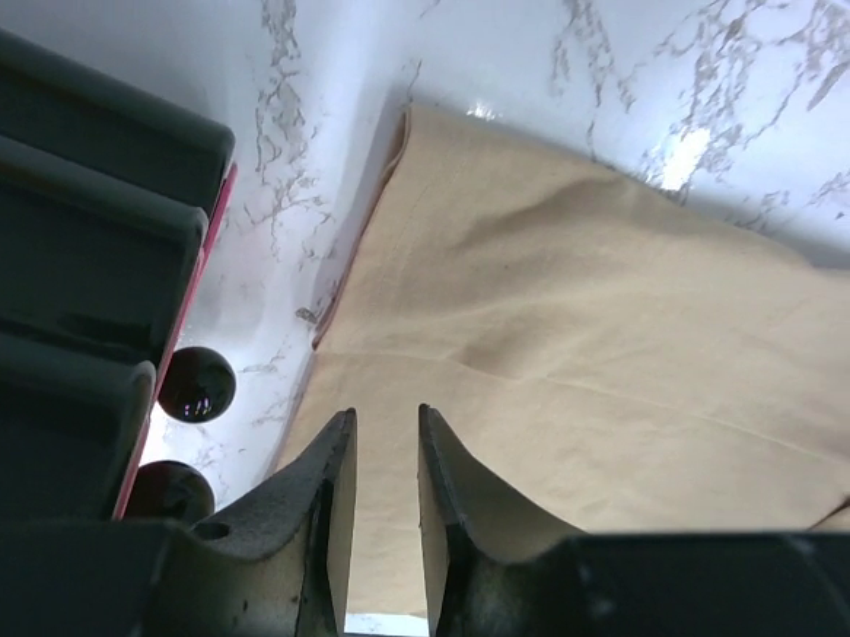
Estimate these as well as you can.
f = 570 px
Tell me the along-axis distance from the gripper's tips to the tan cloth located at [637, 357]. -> About 10 centimetres, forward only.
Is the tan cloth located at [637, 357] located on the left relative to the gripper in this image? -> No.
